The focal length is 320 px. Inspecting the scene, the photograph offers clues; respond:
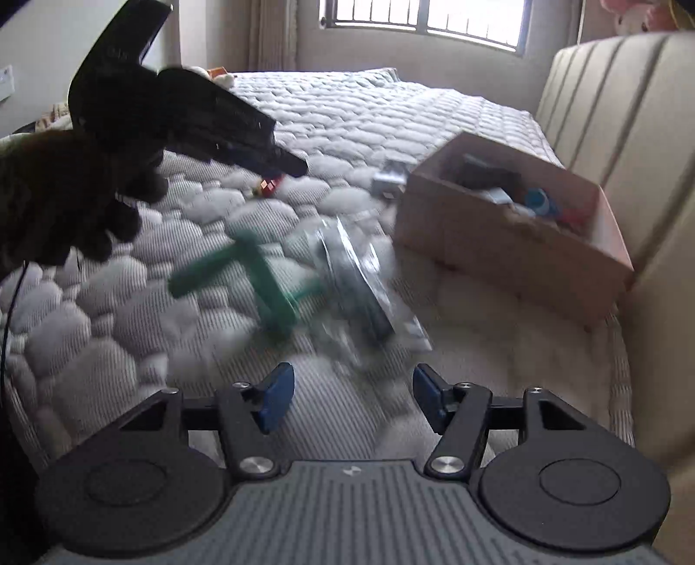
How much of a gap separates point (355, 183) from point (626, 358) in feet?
1.106

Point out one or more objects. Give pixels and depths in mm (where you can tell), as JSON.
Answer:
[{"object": "clear plastic bag", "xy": [360, 286]}, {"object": "green crank handle", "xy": [257, 280]}, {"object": "box", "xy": [498, 243], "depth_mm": 227}]

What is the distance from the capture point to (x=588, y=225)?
0.313 m

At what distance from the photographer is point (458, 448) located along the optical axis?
0.061 metres

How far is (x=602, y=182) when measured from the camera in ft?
1.093

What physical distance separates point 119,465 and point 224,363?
0.425ft

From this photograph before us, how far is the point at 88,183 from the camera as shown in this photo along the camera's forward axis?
12.6 centimetres

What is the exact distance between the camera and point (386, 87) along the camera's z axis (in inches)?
37.34

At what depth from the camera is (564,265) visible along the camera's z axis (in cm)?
20.6

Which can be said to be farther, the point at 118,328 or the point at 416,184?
the point at 416,184

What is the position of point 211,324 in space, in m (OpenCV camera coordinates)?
(-0.091, 0.022, 0.196)

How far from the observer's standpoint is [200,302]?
0.213 m

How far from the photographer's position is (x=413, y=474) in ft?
0.180

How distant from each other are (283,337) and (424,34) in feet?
7.291

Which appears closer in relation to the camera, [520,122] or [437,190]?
[437,190]

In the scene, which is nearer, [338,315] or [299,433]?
[299,433]

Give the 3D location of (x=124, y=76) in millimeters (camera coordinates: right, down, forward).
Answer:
(-120, -113, 110)

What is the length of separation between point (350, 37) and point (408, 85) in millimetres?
1183
